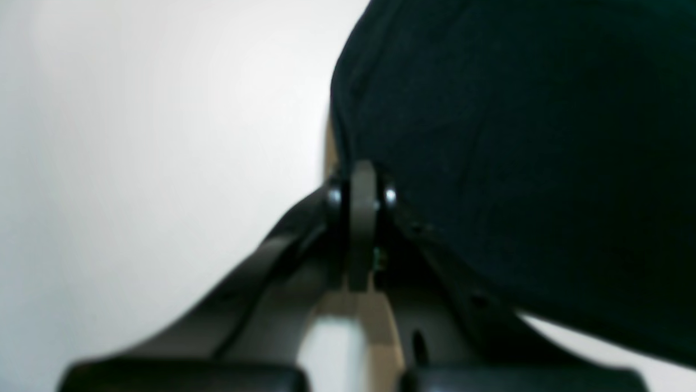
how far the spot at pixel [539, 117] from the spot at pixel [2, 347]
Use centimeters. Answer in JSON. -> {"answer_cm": 29.6}
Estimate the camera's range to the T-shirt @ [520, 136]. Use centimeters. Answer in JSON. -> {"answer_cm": 16.7}
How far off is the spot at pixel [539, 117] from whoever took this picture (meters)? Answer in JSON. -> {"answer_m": 0.169}
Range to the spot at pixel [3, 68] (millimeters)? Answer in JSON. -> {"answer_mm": 179}
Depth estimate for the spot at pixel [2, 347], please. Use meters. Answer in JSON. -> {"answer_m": 0.141}
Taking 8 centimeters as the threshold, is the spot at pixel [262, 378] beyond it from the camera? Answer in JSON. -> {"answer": false}
